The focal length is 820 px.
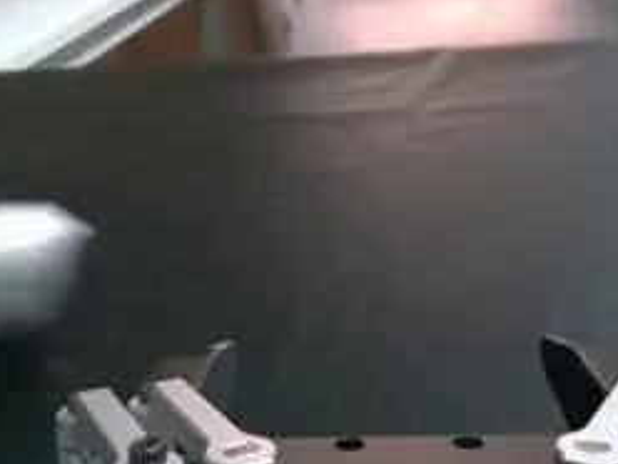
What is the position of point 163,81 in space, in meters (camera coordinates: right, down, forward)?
(-0.124, -0.130, 0.701)

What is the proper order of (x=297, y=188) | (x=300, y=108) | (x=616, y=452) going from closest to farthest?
(x=616, y=452) < (x=297, y=188) < (x=300, y=108)

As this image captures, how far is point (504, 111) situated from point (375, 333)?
0.215 metres

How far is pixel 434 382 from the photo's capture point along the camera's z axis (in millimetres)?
327

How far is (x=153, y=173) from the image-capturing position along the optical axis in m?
0.548

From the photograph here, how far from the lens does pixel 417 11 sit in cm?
335.0

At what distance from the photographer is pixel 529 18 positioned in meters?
2.990

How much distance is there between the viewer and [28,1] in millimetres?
1111

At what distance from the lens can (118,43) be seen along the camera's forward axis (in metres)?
1.080

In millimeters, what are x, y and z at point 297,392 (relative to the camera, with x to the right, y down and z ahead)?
(-4, 64, 340)

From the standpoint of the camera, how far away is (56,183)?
56.5cm

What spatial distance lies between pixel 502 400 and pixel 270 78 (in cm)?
39.7

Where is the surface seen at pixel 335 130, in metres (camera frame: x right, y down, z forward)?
(0.018, -0.067, 0.540)

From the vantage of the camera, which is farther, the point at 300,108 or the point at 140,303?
the point at 300,108

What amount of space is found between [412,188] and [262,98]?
7.88 inches

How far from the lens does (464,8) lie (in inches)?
128.38

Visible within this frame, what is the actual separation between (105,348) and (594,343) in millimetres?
219

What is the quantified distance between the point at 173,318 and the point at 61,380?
0.057m

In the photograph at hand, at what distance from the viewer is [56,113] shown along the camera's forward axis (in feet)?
2.258

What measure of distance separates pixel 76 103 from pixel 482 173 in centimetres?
38.7

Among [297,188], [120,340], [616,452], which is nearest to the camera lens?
[616,452]

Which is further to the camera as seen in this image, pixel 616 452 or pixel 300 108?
pixel 300 108
